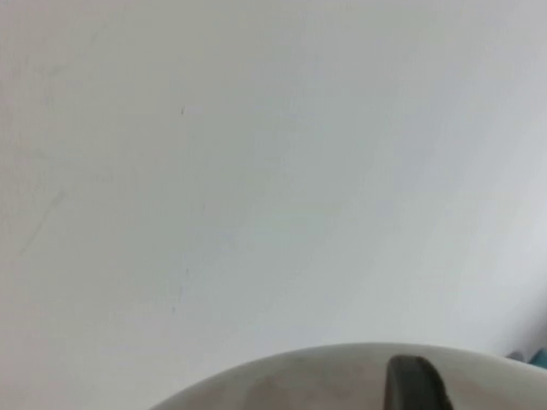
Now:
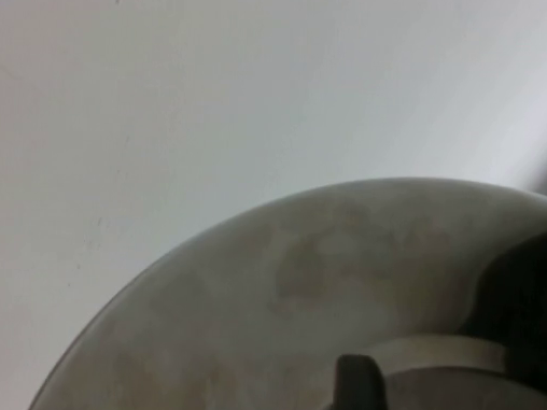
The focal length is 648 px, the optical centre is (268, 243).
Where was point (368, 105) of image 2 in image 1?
[431, 140]
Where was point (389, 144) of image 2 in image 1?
[461, 170]
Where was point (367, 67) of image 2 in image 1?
[424, 108]
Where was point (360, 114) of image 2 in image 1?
[423, 149]
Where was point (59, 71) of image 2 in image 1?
[134, 164]
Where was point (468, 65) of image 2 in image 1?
[541, 85]
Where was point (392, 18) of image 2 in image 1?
[444, 63]
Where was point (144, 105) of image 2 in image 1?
[209, 177]
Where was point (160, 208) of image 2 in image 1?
[235, 254]
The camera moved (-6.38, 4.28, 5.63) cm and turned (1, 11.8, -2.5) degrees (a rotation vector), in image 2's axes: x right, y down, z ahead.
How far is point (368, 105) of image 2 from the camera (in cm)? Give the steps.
Match in image 1: (431, 140)
Lens distortion: small
Corrected for the turn = (431, 140) rotated by (-1, -11.8, 2.5) degrees = (298, 159)
Shift in x = 298 - 368 = -70 px
Pixels from centre = 298 - 268 = 30 px
Depth = (focal length * move right - pixels from centre * move ahead) / shift = (648 * (-6.38) - 30 * 5.63) / (-70) = (-4134.24 - 168.9) / (-70) = -4303.14 / (-70) = 61.5 cm
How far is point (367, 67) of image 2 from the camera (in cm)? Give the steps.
Match in image 1: (424, 108)
Lens distortion: small
Corrected for the turn = (424, 108) rotated by (-1, -11.8, 2.5) degrees = (293, 127)
Shift in x = 293 - 367 = -74 px
Pixels from centre = 293 - 268 = 25 px
Depth = (focal length * move right - pixels from centre * move ahead) / shift = (648 * (-6.38) - 25 * 5.63) / (-74) = (-4134.24 - 140.75) / (-74) = -4274.99 / (-74) = 57.8 cm
